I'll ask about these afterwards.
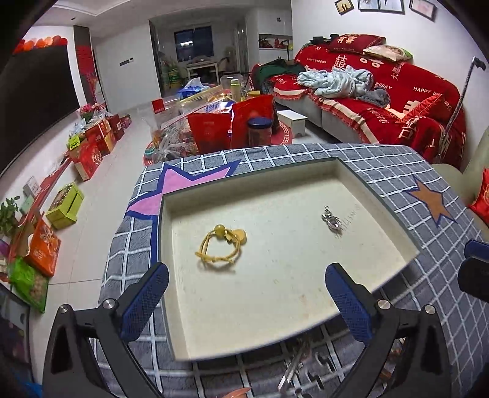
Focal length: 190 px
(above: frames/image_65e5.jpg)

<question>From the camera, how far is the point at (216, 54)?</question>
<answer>410.2cm</answer>
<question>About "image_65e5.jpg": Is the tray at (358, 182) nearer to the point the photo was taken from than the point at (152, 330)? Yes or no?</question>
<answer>no</answer>
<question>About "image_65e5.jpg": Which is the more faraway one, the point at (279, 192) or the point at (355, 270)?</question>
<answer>the point at (279, 192)</answer>
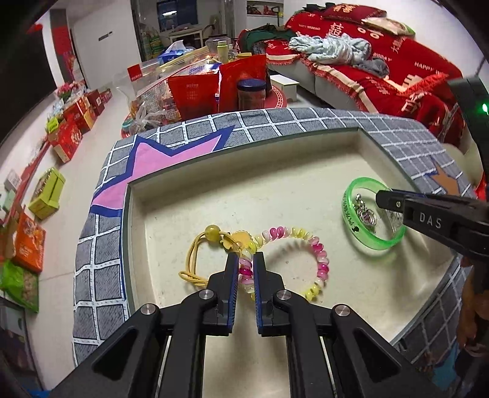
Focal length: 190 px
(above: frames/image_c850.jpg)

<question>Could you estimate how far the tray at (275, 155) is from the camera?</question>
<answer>19.4cm</answer>
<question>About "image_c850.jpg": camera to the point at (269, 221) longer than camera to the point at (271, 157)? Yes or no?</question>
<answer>no</answer>
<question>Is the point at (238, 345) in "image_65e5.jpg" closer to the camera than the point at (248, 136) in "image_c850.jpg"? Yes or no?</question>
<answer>yes</answer>
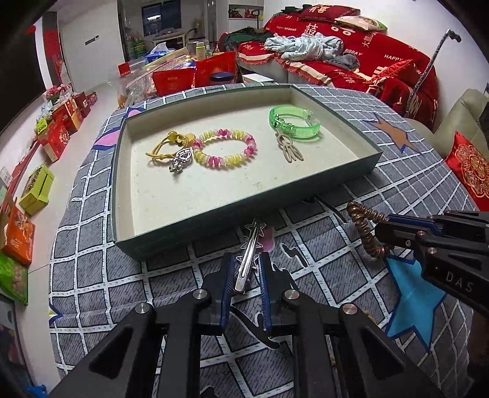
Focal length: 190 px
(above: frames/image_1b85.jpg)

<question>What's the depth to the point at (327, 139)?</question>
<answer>23.8cm</answer>
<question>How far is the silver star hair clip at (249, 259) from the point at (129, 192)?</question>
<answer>14.3cm</answer>
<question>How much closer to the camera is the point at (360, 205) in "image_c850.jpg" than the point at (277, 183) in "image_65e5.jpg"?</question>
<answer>12.4cm</answer>
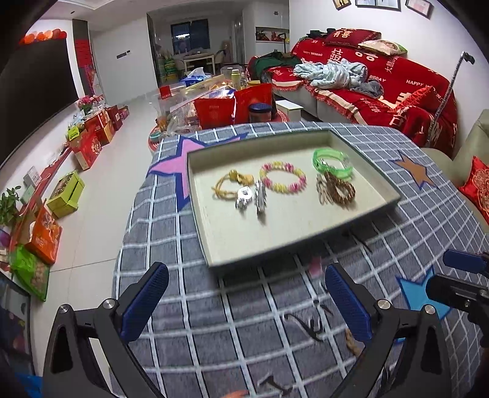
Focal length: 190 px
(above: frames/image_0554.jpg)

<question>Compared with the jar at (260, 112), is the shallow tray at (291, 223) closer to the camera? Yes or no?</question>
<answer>yes</answer>
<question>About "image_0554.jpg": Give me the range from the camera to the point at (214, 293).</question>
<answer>17.8cm</answer>
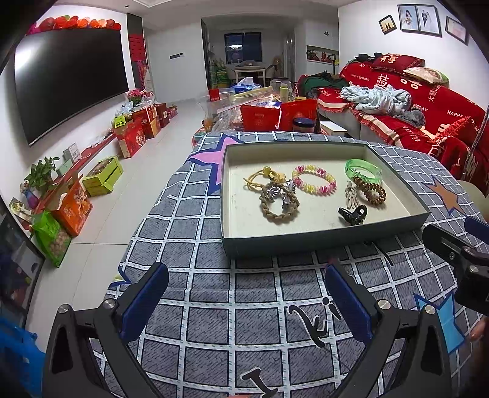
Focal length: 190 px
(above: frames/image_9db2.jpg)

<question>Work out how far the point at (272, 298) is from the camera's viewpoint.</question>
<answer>15.8cm</answer>
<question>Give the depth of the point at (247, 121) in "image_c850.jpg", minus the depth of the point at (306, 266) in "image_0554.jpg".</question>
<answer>7.1cm</answer>
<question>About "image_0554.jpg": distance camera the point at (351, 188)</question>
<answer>24.5cm</answer>
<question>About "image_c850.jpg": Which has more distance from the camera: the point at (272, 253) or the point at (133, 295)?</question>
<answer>the point at (272, 253)</answer>
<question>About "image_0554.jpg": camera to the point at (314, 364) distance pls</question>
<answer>12.3cm</answer>
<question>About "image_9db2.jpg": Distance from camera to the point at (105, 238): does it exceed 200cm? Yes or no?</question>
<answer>no</answer>
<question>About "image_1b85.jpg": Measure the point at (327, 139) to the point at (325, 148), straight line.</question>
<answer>2.6cm</answer>
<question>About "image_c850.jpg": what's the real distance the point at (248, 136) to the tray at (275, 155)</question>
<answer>7.6cm</answer>
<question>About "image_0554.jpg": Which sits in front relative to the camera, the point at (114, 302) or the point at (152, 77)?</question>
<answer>the point at (114, 302)</answer>
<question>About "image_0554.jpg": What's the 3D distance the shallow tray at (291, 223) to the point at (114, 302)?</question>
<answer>20.5cm</answer>
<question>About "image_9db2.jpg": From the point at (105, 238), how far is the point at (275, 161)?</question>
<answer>116.3cm</answer>
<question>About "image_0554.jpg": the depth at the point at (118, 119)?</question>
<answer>205.2cm</answer>
